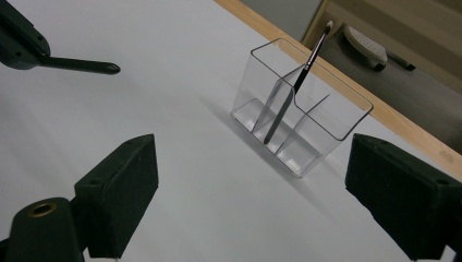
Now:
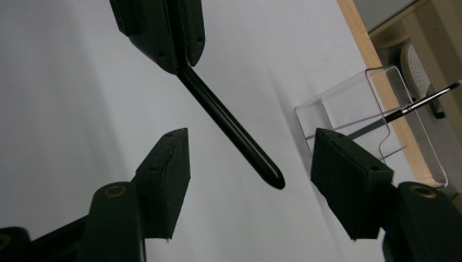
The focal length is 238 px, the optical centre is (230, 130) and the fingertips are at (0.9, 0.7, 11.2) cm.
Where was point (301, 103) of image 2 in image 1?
[233, 105]
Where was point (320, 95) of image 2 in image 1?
[242, 87]
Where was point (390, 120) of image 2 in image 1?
[299, 85]
